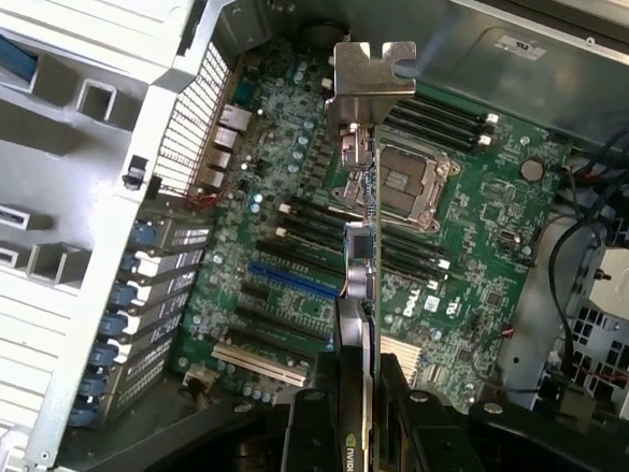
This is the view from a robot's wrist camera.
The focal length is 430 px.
Let me check the distance from the spot at (422,110) to the gpu at pixel (360,285). I need it in inches. Just the number.
=> 10.7
distance camera the gpu at pixel (360,285)
I need it in inches. Just the number.
=> 6.0
What's the distance to the spot at (422,110) from the camera position? I need it in inches. Just the number.
=> 14.8
Would the spot at (270,44) be farther from the viewpoint than the spot at (520,61)? Yes or no?
=> Yes
What's the range from the camera to the spot at (185,136)? I need it in inches. Just the number.
=> 11.2
From the camera's viewpoint, is the spot at (181,104) closer in than the spot at (568,248)? Yes or no?
=> Yes
